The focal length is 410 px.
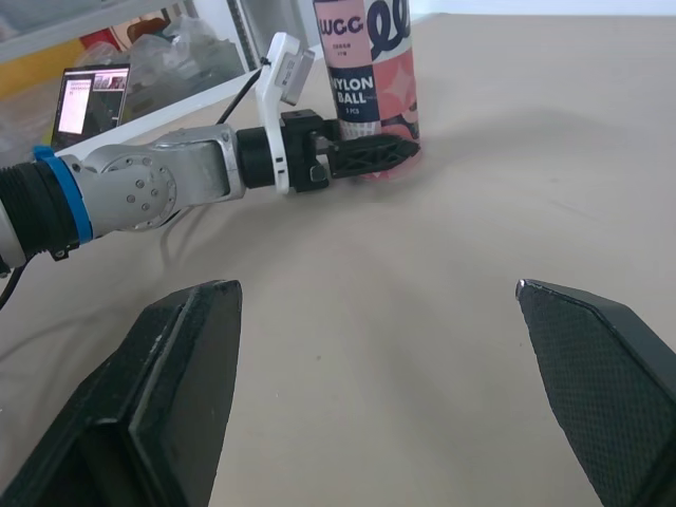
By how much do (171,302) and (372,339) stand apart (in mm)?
151

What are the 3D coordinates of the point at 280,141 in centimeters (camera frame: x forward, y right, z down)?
(30.4, -4.2, -8.5)

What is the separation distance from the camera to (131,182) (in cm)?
28.1

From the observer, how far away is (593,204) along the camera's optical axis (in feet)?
0.832

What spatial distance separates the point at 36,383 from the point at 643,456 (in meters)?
0.311

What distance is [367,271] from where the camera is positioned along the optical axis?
256 mm

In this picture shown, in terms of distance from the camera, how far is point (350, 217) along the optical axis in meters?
0.309

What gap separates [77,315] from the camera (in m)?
0.303

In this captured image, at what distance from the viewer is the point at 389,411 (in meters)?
0.180

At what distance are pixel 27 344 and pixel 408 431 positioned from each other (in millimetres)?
277

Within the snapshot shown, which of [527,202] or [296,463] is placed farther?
[527,202]

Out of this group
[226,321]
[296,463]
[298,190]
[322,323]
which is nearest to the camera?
[226,321]

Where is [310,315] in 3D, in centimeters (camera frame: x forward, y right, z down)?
(23.9, -1.6, 3.4)

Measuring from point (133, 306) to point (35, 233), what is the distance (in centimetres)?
7.6

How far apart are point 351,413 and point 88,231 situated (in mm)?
213

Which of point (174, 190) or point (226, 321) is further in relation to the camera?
point (174, 190)

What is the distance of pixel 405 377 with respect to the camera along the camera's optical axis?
191 millimetres

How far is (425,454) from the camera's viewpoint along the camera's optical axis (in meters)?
0.160

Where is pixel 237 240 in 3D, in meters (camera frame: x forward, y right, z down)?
(0.325, -0.079, -0.012)

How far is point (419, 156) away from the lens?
35.1cm

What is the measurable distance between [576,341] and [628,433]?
0.71 inches

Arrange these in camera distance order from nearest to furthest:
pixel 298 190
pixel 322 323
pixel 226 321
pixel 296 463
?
pixel 226 321 < pixel 296 463 < pixel 322 323 < pixel 298 190

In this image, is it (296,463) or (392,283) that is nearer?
(296,463)
